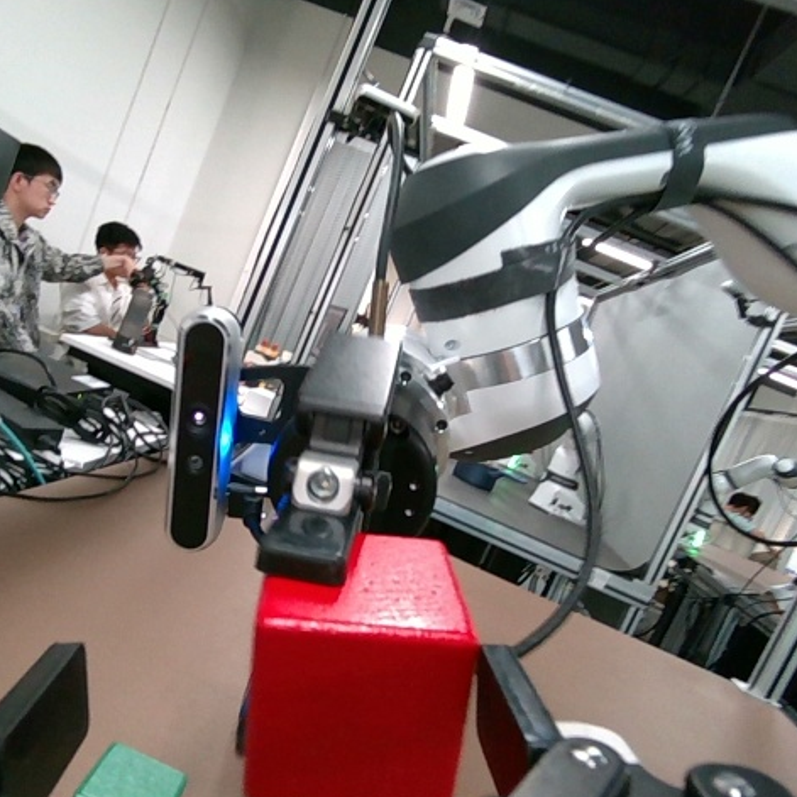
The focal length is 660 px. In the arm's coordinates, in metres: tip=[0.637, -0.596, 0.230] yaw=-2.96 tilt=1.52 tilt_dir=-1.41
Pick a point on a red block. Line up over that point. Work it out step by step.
Red block: pixel (364, 664)
Going straight down, the gripper lands at: (282, 656)
Offset right in the picture ≈ 0.016 m
Offset up in the picture ≈ -0.010 m
Picture right, in the arm's axes = (cos(yaw), sin(yaw)) = (cos(-2.96), sin(-2.96)) = (-0.984, -0.181)
Picture up, in the arm's axes = (-sin(yaw), cos(yaw)) = (0.181, -0.984)
Move = offset right · picture right + offset up · picture up = 0.016 · (-0.984, -0.181) + (-0.010) · (0.181, -0.984) = (-0.018, 0.007) m
New position = tip + move = (0.637, -0.596) + (-0.018, 0.007) = (0.619, -0.589) m
Distance to move = √((-0.018)² + 0.007²) = 0.019 m
Lined up before the move (within 0.02 m)? 0.019 < 0.02, so yes
